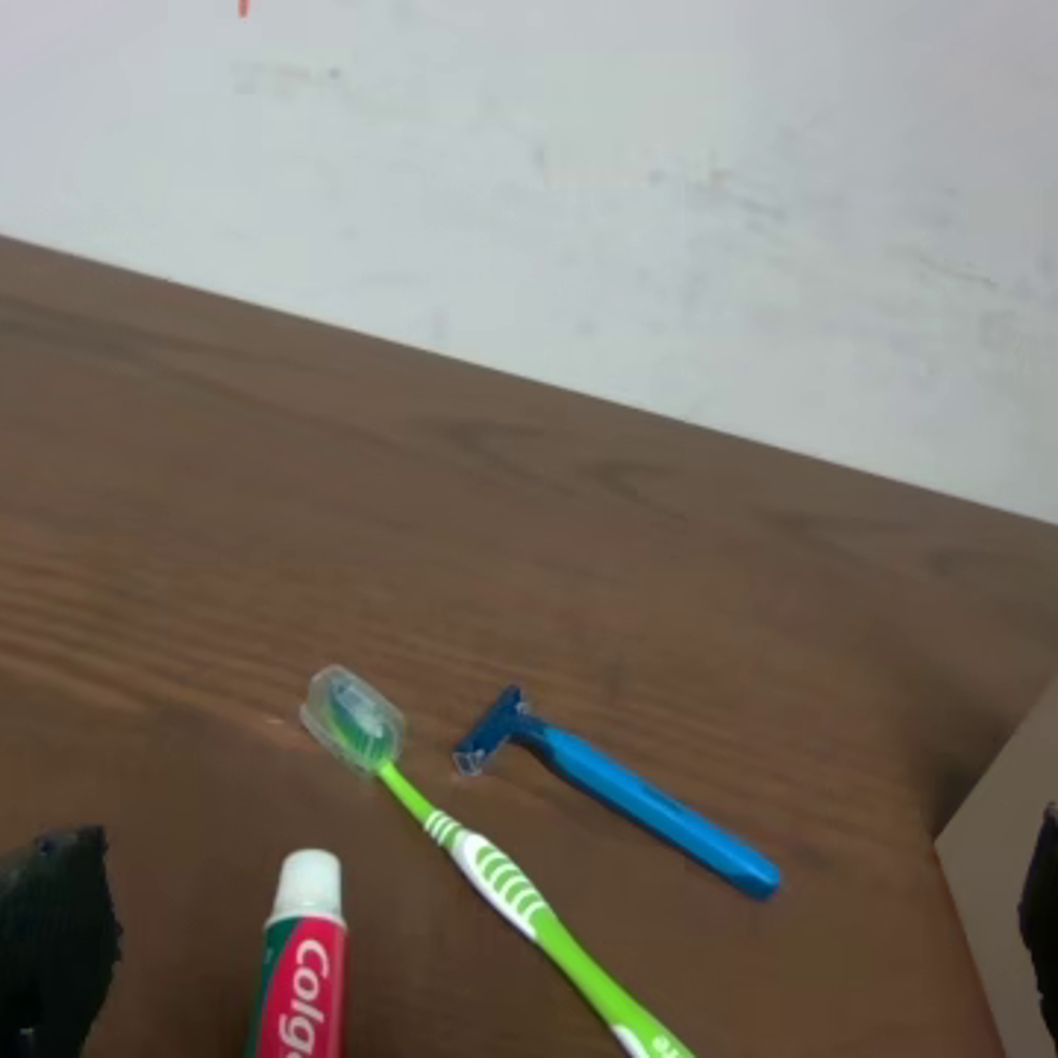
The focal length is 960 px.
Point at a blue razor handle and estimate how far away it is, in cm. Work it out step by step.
Pixel: (580, 762)
Edge pixels: (523, 726), (773, 886)
Span in the image = sqrt((773 - 523)**2 + (886 - 726)**2) = 297 px
Physical span ~ 9.8 cm
Depth = focal length * physical span / span in the image = 960 * 9.8 / 297 = 31.7 cm
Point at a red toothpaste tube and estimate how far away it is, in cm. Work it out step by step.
Pixel: (304, 930)
Edge pixels: (267, 952), (343, 957)
Span in the image = sqrt((343 - 267)**2 + (957 - 952)**2) = 76 px
Physical span ~ 1.9 cm
Depth = focal length * physical span / span in the image = 960 * 1.9 / 76 = 24.0 cm
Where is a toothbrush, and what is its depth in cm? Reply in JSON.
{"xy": [351, 718], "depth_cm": 31.5}
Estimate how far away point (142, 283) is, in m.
0.584
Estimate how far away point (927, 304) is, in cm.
58.0
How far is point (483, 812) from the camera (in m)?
0.315
